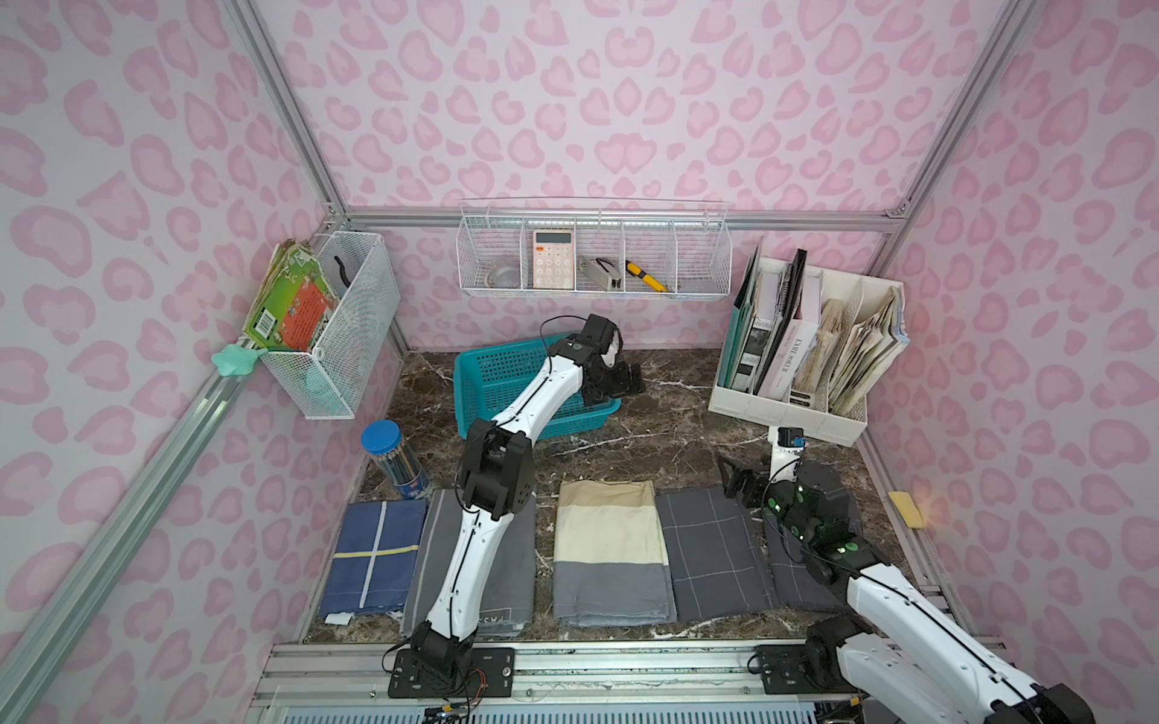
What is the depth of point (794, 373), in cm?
100.4
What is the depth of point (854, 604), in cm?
57.1
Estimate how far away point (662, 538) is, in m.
0.881
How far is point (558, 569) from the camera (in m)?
0.844
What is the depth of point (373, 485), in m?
0.979
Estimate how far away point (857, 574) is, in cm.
56.9
